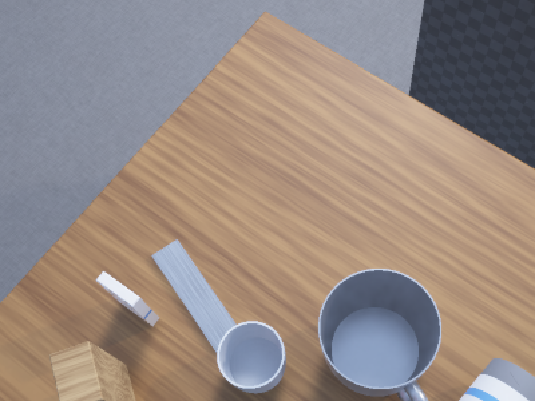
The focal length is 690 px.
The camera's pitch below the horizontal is 65 degrees.
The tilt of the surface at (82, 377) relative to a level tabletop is 0 degrees.
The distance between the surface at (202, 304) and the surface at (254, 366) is 6.4 cm.
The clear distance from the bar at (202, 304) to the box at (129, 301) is 2.1 cm.
